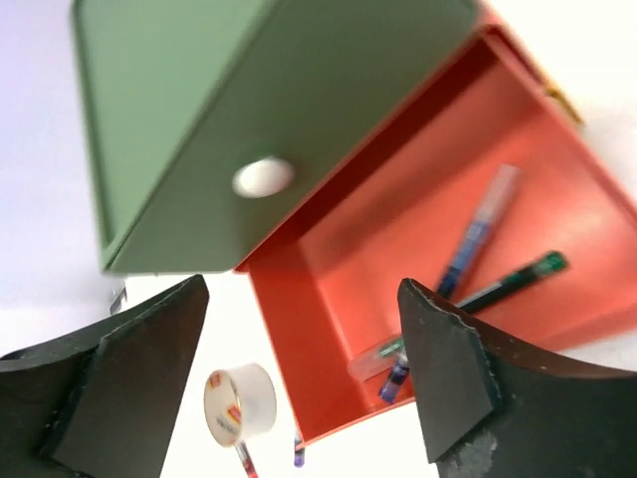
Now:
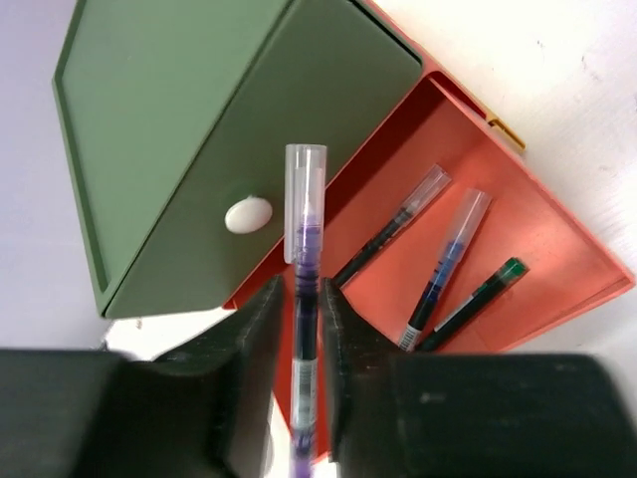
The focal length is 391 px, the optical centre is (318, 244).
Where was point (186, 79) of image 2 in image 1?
[202, 15]
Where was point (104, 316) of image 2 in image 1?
[108, 270]
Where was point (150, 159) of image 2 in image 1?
[160, 107]
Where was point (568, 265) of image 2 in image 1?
[618, 263]
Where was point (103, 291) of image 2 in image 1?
[106, 246]
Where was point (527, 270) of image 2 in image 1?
[568, 265]
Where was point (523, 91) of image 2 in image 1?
[587, 56]
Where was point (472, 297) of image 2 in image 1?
[499, 284]
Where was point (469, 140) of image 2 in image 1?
[519, 111]
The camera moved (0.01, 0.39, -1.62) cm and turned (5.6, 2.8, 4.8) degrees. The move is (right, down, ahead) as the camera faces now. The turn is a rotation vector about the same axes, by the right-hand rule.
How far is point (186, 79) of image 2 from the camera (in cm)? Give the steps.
Same point in image 1: (202, 15)
Lens distortion: small
Corrected for the turn = (202, 15) rotated by (-5.6, -2.8, -4.8) degrees = (170, 71)
Shift in x = 170 - 186 = -16 px
Pixels from centre = 170 - 318 = -148 px
Depth = (focal length × move right - pixels from centre × move ahead) / shift = (391 × 0.01 - (-148) × (-1.62)) / (-16) = (3.91 - 239.76) / (-16) = -235.85 / (-16) = 14.7 cm
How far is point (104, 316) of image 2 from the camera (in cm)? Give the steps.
Same point in image 1: (108, 270)
Lens distortion: small
Corrected for the turn = (108, 270) rotated by (-5.6, -2.8, -4.8) degrees = (84, 329)
Shift in x = 84 - 104 = -20 px
Pixels from centre = 84 - 318 = -234 px
Depth = (focal length × move right - pixels from centre × move ahead) / shift = (391 × 0.01 - (-234) × (-1.62)) / (-20) = (3.91 - 379.08) / (-20) = -375.17 / (-20) = 18.8 cm
